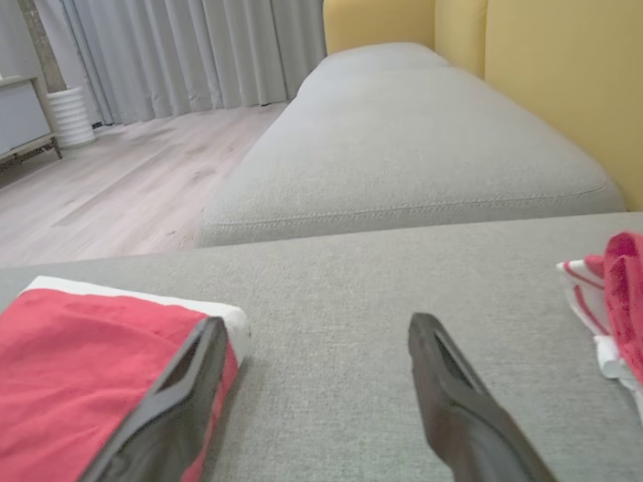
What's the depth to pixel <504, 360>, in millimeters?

In this image, the depth of pixel <504, 360> is roughly 224 mm.

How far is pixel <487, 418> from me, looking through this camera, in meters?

The depth of pixel <487, 418> is 0.072 m.

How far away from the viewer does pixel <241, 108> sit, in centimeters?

In camera coordinates, pixel <241, 108> has a depth of 358.7 cm.

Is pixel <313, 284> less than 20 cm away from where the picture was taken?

No.

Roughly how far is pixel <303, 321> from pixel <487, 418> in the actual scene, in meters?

A straight line from pixel <303, 321> to pixel <487, 418> would be 0.207 m long.

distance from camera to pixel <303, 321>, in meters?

The estimated depth of pixel <303, 321> from the camera is 0.274 m.

